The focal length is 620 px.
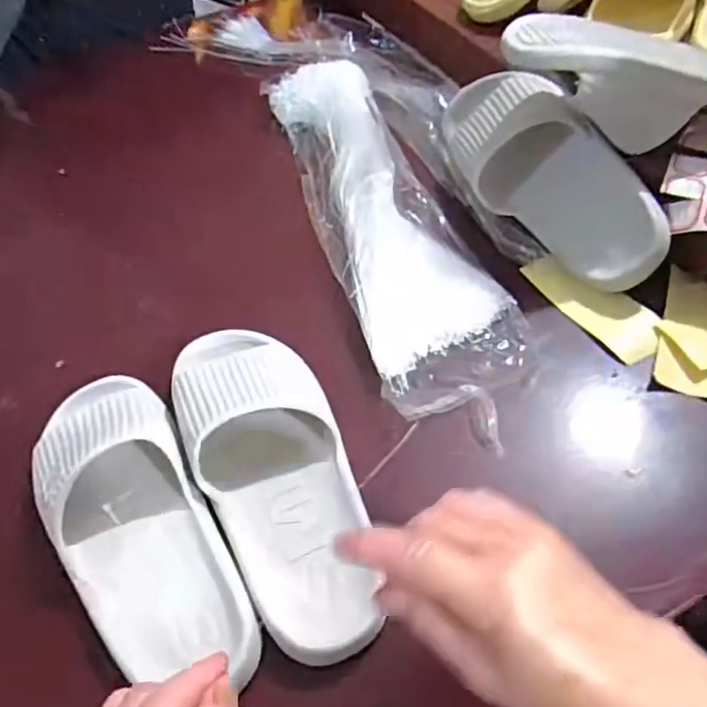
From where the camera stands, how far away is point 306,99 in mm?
722

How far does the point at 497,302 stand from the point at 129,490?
1.076 feet

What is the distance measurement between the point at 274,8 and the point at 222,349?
66.5 centimetres

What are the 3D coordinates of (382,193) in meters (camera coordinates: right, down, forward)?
(0.029, -0.155, 0.604)

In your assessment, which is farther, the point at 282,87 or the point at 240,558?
the point at 282,87

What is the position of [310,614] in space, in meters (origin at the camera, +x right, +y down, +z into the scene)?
(-0.027, 0.162, 0.386)

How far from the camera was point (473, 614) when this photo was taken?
0.810 ft

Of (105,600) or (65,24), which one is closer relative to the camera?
(105,600)

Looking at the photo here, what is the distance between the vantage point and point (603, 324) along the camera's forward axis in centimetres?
53.3

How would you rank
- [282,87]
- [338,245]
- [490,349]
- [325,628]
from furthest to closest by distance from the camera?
[282,87], [338,245], [490,349], [325,628]

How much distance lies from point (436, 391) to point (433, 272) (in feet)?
0.39

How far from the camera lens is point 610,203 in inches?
20.85

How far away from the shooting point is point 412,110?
0.72 meters

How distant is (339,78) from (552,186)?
30.7 centimetres

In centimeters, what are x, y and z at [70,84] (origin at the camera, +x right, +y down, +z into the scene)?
(-46.5, -44.2, 102.0)

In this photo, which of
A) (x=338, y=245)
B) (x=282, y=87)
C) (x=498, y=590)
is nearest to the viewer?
(x=498, y=590)

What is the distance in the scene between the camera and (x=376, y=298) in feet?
1.75

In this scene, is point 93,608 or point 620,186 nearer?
point 93,608

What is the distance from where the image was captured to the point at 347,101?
706mm

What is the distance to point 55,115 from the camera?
1060 mm

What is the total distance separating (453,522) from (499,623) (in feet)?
0.15

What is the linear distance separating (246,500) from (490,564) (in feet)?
0.74

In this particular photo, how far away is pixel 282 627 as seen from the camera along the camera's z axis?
38.2 centimetres
